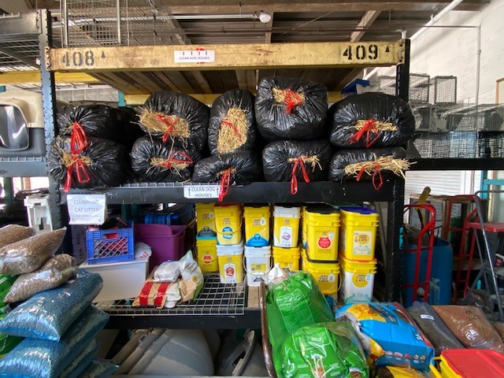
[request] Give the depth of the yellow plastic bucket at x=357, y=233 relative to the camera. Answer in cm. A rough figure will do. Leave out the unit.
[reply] 190
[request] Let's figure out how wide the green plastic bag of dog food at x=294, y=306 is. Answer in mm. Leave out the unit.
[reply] 376
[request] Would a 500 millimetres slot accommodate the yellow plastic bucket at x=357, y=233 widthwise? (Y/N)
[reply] Y
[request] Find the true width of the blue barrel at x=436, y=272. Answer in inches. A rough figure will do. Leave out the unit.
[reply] 22
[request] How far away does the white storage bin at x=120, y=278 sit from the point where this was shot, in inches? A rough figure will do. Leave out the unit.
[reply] 80
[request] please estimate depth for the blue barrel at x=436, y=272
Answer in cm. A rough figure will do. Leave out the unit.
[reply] 244
